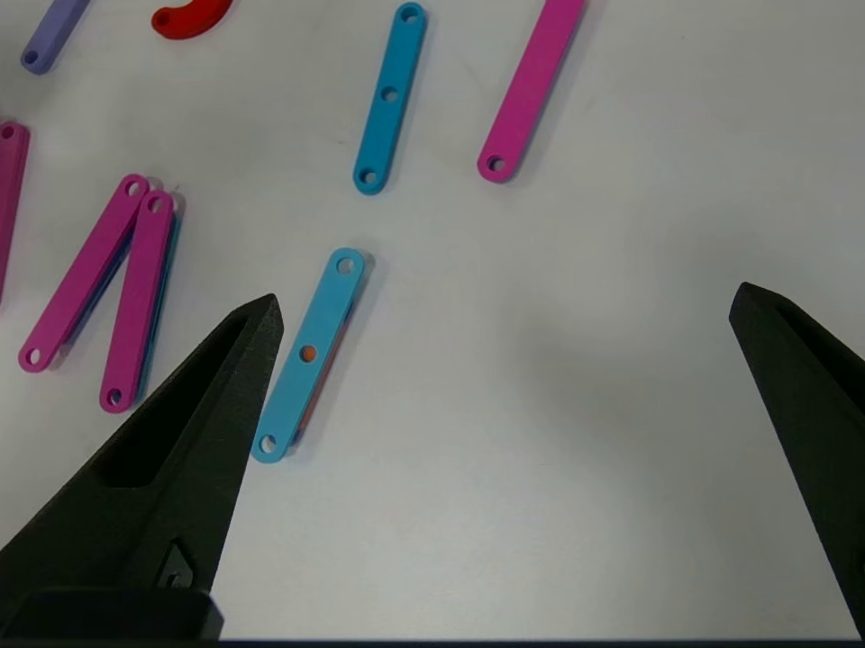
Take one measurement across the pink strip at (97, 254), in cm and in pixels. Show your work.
Physical size ≈ 12.8 cm
Opposite edges: (28, 371), (143, 177)
Apparent size = √((143 - 28)² + (371 - 177)²) = 226 px
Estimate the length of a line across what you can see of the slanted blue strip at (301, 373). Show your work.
Physical size ≈ 11.8 cm
Opposite edges: (263, 461), (355, 250)
Apparent size = √((355 - 263)² + (461 - 250)²) = 230 px
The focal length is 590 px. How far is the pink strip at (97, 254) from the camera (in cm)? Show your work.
Distance = focal length × physical size / apparent size = 590 × 12.8 / 226 = 33.4 cm
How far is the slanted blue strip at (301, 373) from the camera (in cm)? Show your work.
Distance = focal length × physical size / apparent size = 590 × 11.8 / 230 = 30.3 cm
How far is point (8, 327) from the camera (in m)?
0.35
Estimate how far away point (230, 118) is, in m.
0.35
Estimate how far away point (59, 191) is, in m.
0.37
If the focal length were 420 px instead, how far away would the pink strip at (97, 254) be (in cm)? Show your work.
Distance = focal length × physical size / apparent size = 420 × 12.8 / 226 = 23.8 cm
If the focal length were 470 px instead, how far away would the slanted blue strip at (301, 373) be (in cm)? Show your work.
Distance = focal length × physical size / apparent size = 470 × 11.8 / 230 = 24.1 cm
